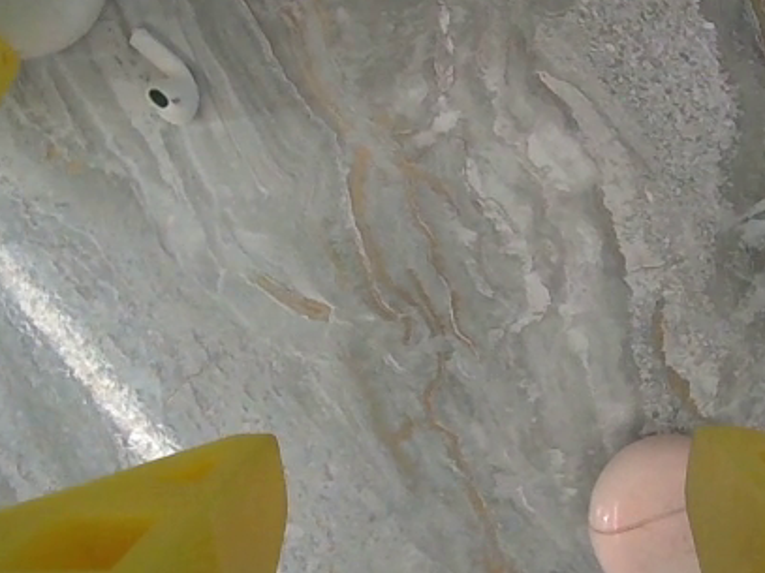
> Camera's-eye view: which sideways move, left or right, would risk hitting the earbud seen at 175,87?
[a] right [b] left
[b]
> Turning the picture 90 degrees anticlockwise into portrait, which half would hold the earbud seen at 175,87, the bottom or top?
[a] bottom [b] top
[a]
